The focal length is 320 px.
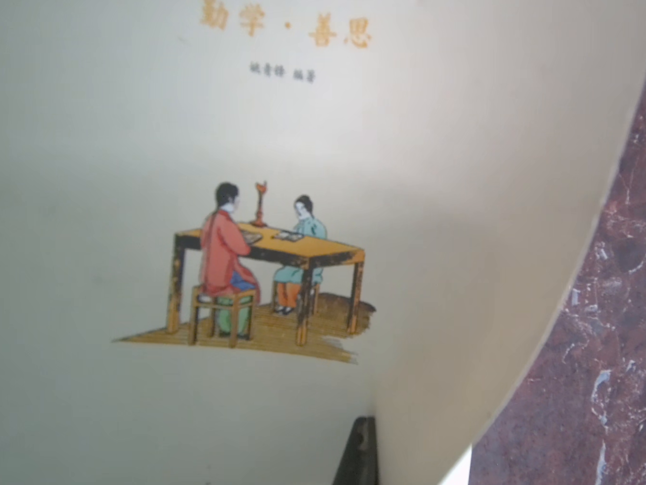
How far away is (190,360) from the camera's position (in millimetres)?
96

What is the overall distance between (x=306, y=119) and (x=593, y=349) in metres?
0.15

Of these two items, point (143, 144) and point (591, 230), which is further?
point (591, 230)

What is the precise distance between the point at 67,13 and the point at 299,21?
55mm

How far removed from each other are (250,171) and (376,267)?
0.05 metres

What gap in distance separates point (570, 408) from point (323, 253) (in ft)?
0.43

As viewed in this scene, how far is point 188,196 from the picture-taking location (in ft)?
0.31

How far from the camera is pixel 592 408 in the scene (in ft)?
0.43

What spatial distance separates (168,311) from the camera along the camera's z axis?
0.313ft

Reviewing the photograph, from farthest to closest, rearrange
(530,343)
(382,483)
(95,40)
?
1. (530,343)
2. (95,40)
3. (382,483)

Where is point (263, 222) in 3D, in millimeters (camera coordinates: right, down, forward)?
(-16, -5, 98)

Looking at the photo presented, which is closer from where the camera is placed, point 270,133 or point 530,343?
point 270,133

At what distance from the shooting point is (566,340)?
12.5 cm

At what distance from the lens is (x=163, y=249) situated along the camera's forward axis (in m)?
0.10

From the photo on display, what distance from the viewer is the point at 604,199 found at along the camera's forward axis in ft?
0.41

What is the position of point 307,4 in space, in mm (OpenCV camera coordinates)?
(-4, -65, 96)

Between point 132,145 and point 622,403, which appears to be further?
point 622,403

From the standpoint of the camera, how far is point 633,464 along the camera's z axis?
0.454 feet

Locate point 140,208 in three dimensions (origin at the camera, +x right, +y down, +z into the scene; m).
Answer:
(-0.047, -0.008, 0.094)

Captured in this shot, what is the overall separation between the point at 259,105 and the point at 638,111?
6.45 inches

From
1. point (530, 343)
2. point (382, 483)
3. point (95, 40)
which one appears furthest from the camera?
point (530, 343)

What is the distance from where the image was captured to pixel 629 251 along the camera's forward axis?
129 mm
